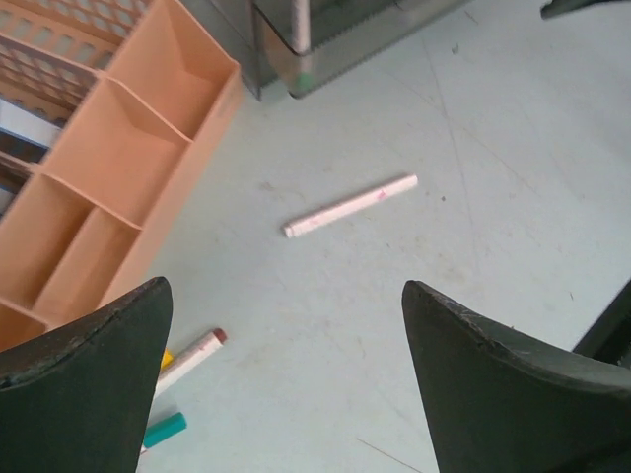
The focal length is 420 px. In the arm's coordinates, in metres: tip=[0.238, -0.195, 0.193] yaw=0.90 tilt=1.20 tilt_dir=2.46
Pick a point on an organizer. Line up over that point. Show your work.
Organizer: pixel (115, 68)
Going straight down, the gripper lands at: (280, 336)
Gap right in the picture ≈ -0.116 m
Gap up in the picture ≈ 0.177 m
Picture right, in the arm's axes = (cos(yaw), sin(yaw)) = (cos(0.90), sin(0.90)) = (0.622, 0.783)
Picture up, in the arm's axes = (-sin(yaw), cos(yaw)) = (-0.783, 0.622)
Move = gap right × picture right + gap up × picture up = -0.116 × (0.622, 0.783) + 0.177 × (-0.783, 0.622) = (-0.211, 0.019) m
Target = tip + move = (0.238, -0.195) + (-0.211, 0.019) = (0.027, -0.176) m
Distance to move = √((-0.211)² + 0.019²) = 0.212 m
Already lined up (within 0.02 m)? 0.212 ≥ 0.02, so no
